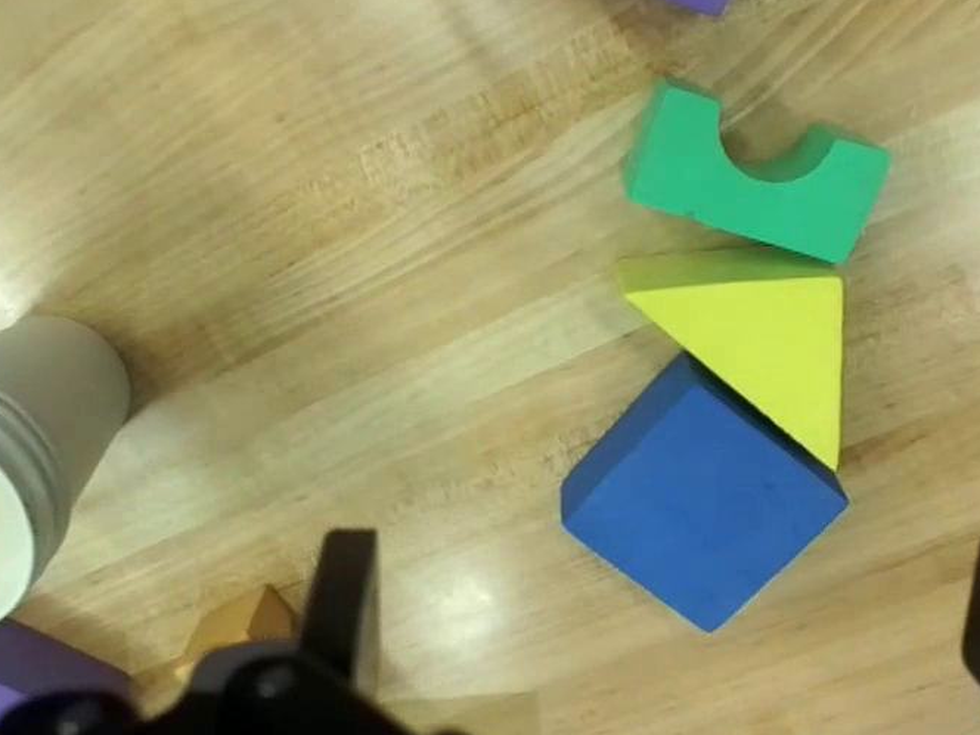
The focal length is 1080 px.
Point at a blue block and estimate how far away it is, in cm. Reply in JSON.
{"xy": [706, 502], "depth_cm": 39.3}
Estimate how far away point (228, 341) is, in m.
0.418
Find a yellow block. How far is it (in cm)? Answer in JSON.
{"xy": [771, 340], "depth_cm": 36.4}
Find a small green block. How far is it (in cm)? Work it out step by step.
Position in the image: (750, 208)
Edge pixels: (635, 135), (871, 209)
Size in the image = sqrt((871 - 635)^2 + (209 - 135)^2) = 247 px
Actual size: about 7.9 cm
Distance from the camera = focal length * actual size / size in the image = 1080 * 7.9 / 247 = 34.5 cm
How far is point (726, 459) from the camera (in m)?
0.384
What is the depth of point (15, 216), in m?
0.403
